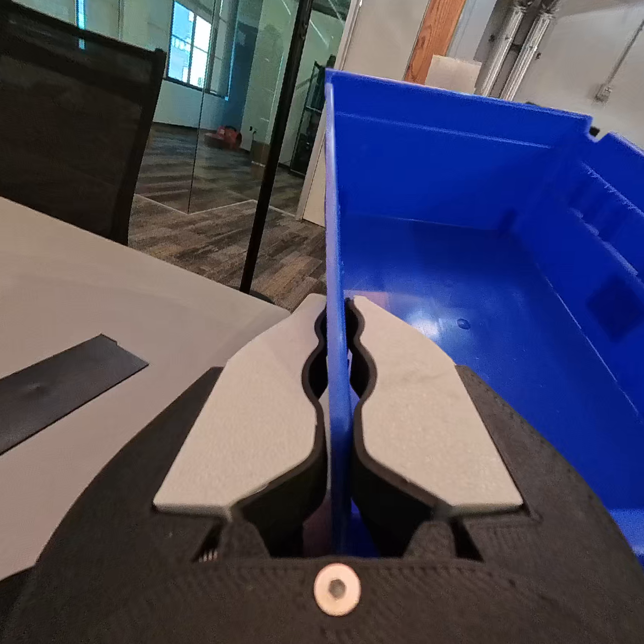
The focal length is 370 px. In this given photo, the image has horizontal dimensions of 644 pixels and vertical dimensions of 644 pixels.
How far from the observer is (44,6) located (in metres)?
4.513

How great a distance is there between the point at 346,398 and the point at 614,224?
0.254 meters

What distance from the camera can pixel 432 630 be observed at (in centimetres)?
4.3

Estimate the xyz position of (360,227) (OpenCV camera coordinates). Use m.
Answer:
(0.035, -0.081, 0.322)

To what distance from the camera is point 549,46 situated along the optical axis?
139.11 inches

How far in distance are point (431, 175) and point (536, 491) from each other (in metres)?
0.298

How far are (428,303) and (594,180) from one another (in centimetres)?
15.2

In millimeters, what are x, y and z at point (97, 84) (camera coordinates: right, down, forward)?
(-473, -504, 828)

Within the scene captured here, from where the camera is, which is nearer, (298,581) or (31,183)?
(298,581)

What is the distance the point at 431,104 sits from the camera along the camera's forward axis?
0.275m

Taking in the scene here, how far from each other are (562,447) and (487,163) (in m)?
0.228

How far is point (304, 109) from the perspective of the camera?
4.818 metres

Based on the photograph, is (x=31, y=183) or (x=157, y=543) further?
(x=31, y=183)

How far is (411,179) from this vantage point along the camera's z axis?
12.35 inches

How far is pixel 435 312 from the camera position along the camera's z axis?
25.6 centimetres

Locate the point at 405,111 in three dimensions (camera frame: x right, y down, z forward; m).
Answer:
(0.064, -0.158, 0.280)

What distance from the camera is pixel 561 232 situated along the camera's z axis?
288 millimetres

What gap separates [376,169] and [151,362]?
1.039 ft

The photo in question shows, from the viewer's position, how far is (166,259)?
2276 millimetres
